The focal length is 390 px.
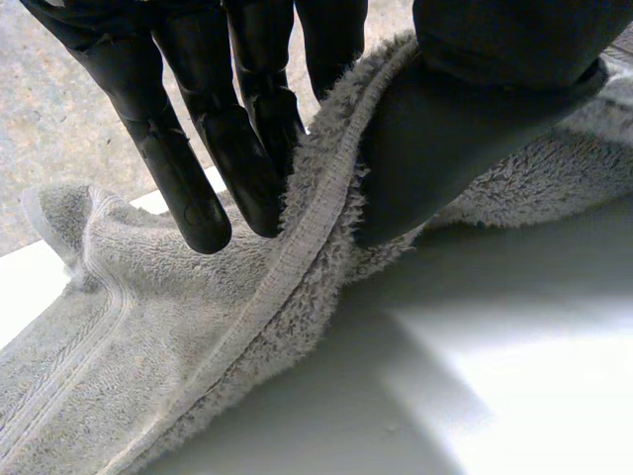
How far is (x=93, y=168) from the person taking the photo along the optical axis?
2.026ft

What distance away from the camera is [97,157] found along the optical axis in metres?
0.615

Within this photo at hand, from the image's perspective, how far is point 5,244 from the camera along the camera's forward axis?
0.599 metres

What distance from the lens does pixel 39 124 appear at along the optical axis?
22.55 inches

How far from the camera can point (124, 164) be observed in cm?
63.4

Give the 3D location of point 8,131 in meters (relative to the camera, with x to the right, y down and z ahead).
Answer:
(-0.451, -0.160, 0.562)

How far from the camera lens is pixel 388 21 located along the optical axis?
0.745 m

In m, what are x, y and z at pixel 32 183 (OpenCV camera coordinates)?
(-0.437, -0.088, 0.589)

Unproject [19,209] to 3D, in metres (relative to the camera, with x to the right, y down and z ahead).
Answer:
(-0.458, -0.049, 0.591)

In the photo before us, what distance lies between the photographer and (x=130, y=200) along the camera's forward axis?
2.136ft

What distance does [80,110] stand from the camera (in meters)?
0.589

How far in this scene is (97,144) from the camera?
610 millimetres
